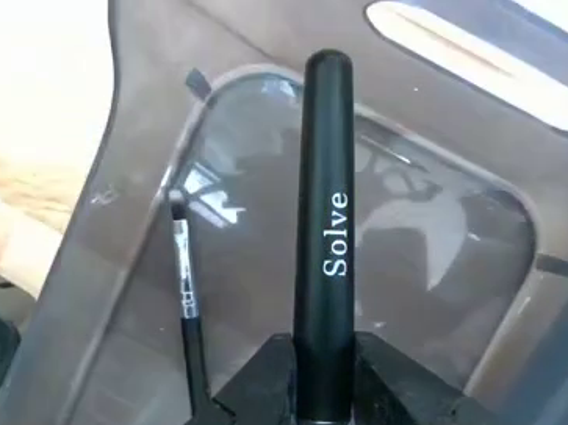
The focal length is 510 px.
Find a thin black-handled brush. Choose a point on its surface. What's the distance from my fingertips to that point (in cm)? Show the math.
Where the fingertips would meet: pixel (333, 361), depth ≈ 10.9 cm
Thin black-handled brush: pixel (323, 294), depth ≈ 9.6 cm
Ahead = object depth − fingertip depth = 9.6 − 10.9 = -1.3 cm
Right of the fingertips ≈ -0.3 cm
Down from the fingertips ≈ -1.5 cm
Distance = √(ahead² + right² + down²) = √((-1.3)² + (-0.3)² + (-1.5)²) = 2.0 cm
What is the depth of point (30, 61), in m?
0.15
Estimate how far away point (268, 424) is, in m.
0.07
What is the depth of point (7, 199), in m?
0.16
